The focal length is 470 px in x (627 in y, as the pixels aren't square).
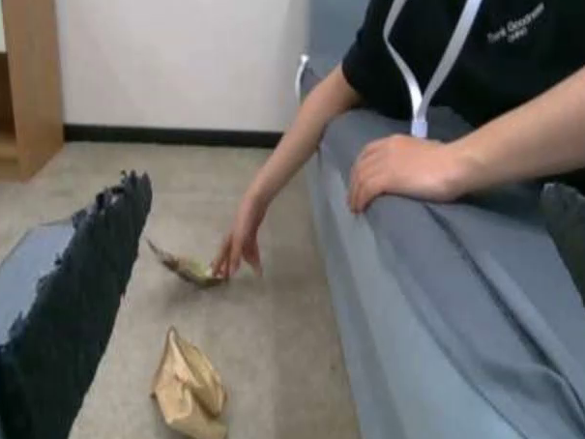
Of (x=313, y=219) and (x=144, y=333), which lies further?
(x=313, y=219)

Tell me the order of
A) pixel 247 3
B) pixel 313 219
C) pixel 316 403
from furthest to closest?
pixel 247 3, pixel 313 219, pixel 316 403

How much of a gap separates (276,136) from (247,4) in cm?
36.0

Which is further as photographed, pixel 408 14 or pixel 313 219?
pixel 313 219

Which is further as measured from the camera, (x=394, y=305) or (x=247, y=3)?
(x=247, y=3)

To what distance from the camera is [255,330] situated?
0.900 metres

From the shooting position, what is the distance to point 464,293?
374mm

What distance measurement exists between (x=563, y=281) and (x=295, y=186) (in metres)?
1.117

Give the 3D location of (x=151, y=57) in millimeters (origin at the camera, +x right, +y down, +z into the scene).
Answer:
(-481, -416, 1606)

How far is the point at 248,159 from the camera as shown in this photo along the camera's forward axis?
1621mm

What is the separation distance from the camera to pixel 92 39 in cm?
157.7

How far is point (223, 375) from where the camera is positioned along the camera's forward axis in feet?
2.616

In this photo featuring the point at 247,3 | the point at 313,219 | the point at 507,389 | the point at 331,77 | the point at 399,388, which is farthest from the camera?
the point at 247,3

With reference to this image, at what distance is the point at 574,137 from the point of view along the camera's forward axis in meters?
0.448

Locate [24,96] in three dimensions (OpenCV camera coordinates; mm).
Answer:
(-763, -265, 1349)

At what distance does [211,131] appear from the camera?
5.544 feet

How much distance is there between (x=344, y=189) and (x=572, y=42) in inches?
12.50

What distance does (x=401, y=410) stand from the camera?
425mm

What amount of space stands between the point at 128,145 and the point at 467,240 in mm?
1435

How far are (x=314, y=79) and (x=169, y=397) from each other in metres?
0.642

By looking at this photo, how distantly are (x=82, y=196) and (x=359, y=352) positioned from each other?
94.7 centimetres

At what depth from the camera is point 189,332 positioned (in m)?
0.879

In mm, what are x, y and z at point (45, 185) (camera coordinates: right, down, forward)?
(-696, -74, 1344)
